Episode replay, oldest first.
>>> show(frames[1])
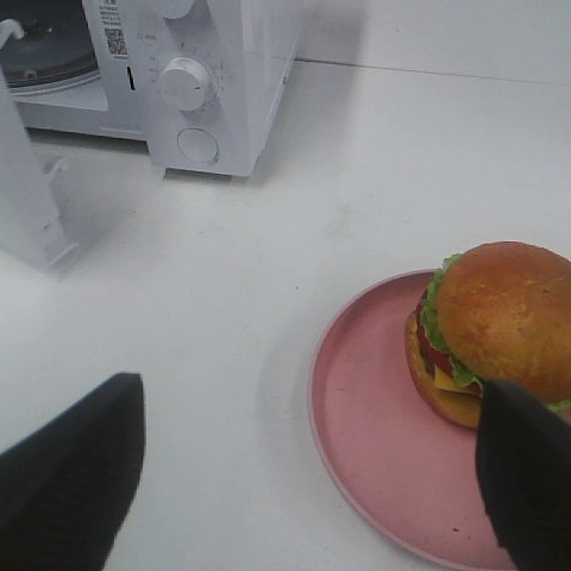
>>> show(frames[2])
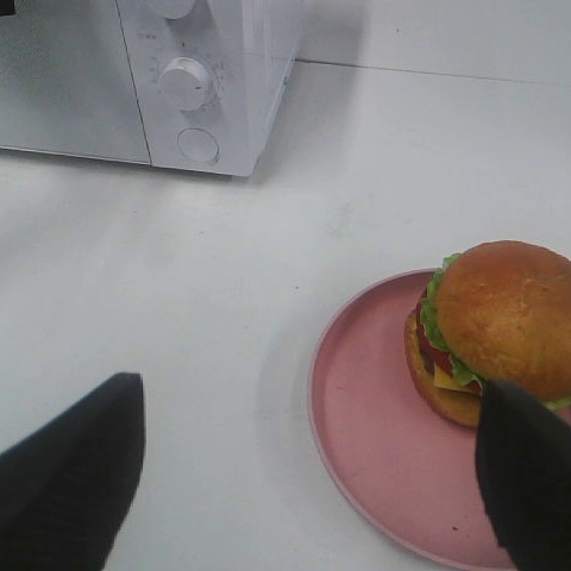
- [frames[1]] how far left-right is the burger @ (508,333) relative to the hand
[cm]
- Right: 10.3 centimeters.
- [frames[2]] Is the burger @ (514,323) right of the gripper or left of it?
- Right.
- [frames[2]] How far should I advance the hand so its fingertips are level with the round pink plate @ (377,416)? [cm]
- 21.8 centimeters.
